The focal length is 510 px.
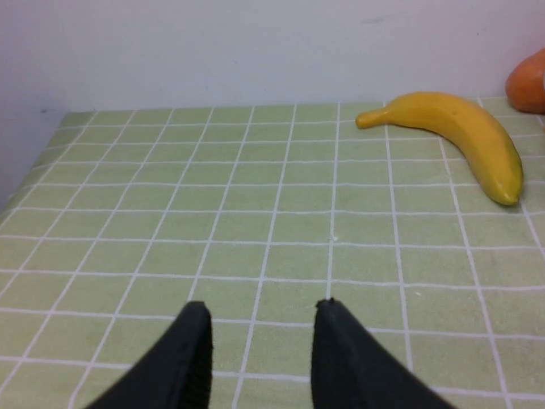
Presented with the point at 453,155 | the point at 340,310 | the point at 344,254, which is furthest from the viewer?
the point at 453,155

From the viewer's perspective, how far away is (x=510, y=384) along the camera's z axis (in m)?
0.274

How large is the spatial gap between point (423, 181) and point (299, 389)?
224 millimetres

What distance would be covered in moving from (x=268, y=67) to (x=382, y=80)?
0.123 m

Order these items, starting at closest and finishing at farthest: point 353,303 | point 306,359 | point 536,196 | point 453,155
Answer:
point 306,359 < point 353,303 < point 536,196 < point 453,155

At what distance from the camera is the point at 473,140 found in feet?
1.414

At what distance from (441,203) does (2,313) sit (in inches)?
12.95

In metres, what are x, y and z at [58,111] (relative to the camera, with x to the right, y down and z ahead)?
(-0.260, -0.113, 0.617)

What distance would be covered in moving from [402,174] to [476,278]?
131 millimetres

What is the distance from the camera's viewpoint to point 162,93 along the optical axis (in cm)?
59.0

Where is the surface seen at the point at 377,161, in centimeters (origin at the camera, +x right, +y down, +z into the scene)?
(9.4, -3.9, 46.5)

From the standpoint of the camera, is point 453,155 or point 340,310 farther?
point 453,155

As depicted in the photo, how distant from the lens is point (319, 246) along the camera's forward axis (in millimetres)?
375

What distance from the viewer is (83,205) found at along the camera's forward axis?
1.461ft

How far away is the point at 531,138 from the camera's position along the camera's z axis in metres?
0.473

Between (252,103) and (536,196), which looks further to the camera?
(252,103)

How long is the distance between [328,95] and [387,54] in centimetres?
7.4

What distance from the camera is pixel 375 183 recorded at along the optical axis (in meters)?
0.435

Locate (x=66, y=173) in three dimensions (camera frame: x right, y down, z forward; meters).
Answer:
(-0.200, -0.030, 0.493)

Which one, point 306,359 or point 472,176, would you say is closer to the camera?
point 306,359

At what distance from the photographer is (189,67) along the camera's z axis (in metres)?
0.569

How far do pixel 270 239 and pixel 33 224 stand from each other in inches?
8.05

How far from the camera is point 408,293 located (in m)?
0.331
